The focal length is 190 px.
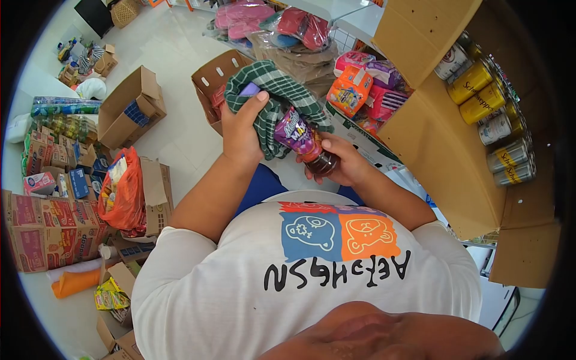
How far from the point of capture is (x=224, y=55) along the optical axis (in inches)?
32.31

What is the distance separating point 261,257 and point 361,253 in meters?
0.114

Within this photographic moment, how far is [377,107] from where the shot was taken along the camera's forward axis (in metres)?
0.402

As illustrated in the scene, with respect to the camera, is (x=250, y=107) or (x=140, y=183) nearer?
(x=250, y=107)

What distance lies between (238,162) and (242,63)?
0.873m

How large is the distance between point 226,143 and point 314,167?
0.146 m

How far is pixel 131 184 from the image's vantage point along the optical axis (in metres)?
0.711

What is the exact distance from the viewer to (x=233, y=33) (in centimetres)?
67.8

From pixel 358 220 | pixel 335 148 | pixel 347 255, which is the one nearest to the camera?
pixel 347 255

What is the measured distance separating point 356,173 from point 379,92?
24.6cm

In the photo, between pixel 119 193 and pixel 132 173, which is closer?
pixel 119 193

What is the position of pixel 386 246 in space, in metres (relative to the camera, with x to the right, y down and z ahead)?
(0.122, 0.083, 0.189)

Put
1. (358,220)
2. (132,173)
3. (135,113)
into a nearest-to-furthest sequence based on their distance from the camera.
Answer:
1. (358,220)
2. (132,173)
3. (135,113)

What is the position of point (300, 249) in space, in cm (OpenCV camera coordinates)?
(1.7, 7.9, 19.6)

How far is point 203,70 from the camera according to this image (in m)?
0.805

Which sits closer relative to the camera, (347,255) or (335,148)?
(347,255)

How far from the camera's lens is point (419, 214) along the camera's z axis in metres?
0.304

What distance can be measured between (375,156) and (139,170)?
3.623 feet

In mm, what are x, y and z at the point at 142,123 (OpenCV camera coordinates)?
(-1069, -415, 1029)

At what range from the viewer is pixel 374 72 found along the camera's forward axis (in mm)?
382

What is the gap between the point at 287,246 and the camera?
7.73 inches

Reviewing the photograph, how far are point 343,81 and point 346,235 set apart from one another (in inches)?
13.48

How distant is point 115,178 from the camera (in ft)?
2.218
